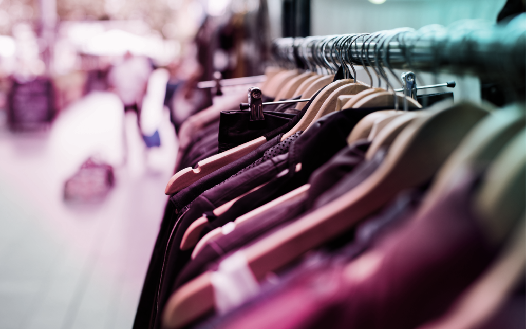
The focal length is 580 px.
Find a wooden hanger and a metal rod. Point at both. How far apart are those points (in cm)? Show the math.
Wooden hanger: at (341, 210), depth ≈ 45.5 cm
Metal rod: at (232, 81), depth ≈ 128.7 cm
Difference across the image ≈ 25.3 cm
Depth difference = 128.7 - 45.5 = 83.2 cm
Distance = √(difference across the image² + depth difference²) = √(25.3² + 83.2²) = 87.0 cm
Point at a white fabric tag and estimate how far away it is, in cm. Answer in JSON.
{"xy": [233, 283], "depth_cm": 45.0}
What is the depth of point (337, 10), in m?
1.35
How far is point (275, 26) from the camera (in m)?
1.56
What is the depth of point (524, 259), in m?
0.41
